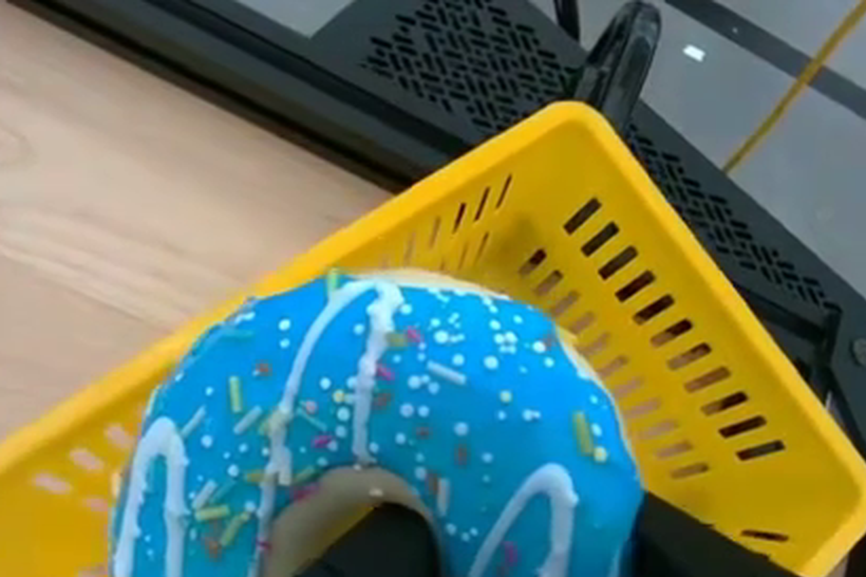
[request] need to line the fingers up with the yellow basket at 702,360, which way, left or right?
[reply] right
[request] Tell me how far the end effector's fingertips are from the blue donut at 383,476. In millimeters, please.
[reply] about 30 millimeters
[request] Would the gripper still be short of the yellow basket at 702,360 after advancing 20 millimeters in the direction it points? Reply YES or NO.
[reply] YES
